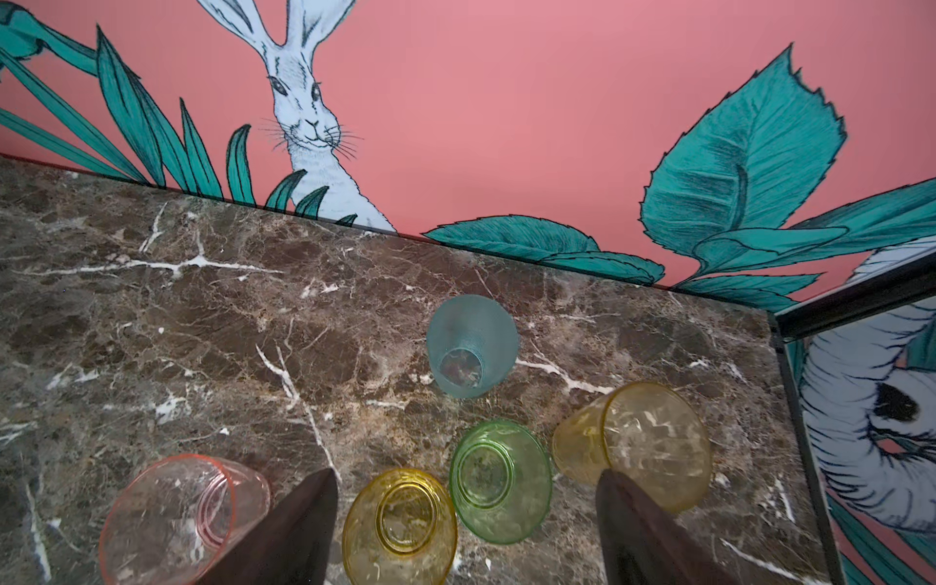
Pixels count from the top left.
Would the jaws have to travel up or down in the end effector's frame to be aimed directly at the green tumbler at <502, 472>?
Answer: down
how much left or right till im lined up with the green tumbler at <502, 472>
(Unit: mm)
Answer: right 44 mm
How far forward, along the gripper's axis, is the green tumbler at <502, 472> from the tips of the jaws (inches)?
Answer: about 6.8 in
